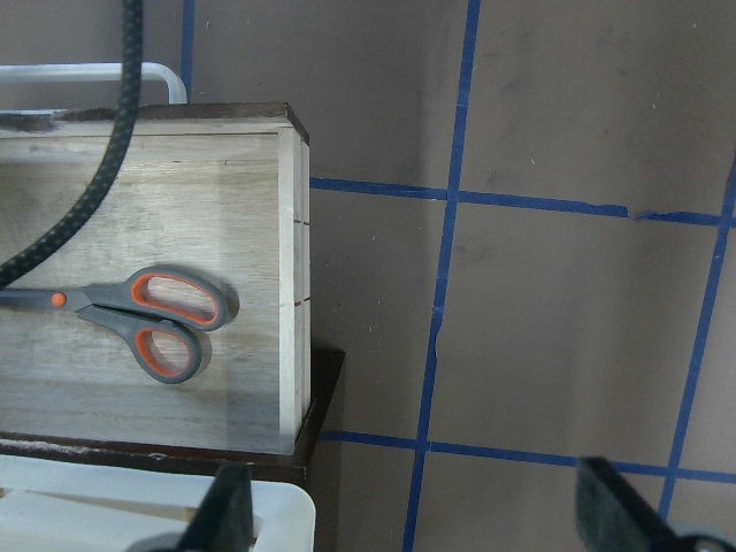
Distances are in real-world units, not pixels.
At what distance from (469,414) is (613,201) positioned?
9.18 inches

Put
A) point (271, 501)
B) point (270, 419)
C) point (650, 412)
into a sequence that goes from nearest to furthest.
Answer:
point (271, 501)
point (270, 419)
point (650, 412)

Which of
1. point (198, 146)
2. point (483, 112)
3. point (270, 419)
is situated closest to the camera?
point (198, 146)

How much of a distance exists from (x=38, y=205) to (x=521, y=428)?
44.7cm

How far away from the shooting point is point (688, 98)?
44.8 cm

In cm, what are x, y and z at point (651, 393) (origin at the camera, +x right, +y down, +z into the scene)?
(26.2, 10.8, 49.4)

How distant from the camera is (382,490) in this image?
20.77 inches

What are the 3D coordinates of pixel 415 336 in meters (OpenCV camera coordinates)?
(0.043, 0.054, 0.499)

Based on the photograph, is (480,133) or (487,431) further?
(487,431)

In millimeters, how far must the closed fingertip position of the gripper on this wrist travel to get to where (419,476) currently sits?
389

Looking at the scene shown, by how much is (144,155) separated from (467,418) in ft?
1.179

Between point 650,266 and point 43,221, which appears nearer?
point 43,221

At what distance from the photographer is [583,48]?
446 mm

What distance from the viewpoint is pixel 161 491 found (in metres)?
0.292

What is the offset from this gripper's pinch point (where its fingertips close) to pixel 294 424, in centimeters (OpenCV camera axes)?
(-5.8, 3.4, 17.2)

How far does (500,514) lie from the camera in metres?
0.525

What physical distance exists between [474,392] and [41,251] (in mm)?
371

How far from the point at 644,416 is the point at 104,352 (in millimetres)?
469

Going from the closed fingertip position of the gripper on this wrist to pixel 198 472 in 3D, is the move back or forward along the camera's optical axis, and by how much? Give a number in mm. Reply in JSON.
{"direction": "forward", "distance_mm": 137}

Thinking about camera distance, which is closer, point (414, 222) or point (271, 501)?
point (271, 501)

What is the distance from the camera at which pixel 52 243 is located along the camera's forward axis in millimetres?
299

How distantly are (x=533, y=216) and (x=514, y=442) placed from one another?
215mm

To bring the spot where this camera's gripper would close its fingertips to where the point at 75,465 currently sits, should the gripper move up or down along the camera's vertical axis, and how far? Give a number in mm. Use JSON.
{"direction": "down", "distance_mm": 47}

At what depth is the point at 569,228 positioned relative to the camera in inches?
18.61

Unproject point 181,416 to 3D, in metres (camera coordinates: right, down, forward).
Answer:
(-0.135, 0.100, 0.383)

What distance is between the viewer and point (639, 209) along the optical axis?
46.6 centimetres

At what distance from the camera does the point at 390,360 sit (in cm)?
50.4
